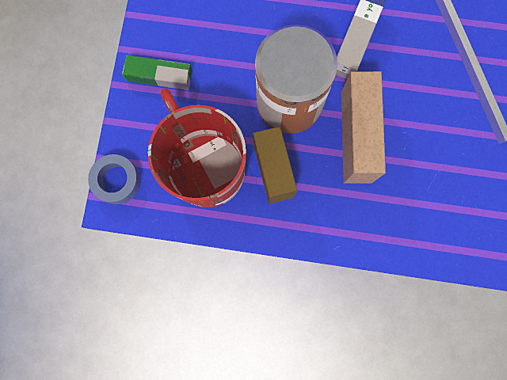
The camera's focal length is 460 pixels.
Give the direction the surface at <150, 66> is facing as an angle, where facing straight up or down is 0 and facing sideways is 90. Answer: 0 degrees.
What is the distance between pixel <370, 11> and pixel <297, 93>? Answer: 17 cm.
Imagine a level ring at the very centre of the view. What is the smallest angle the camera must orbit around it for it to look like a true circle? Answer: 9 degrees.
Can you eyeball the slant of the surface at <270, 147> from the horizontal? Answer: 0 degrees.
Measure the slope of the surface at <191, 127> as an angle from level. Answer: 87 degrees.
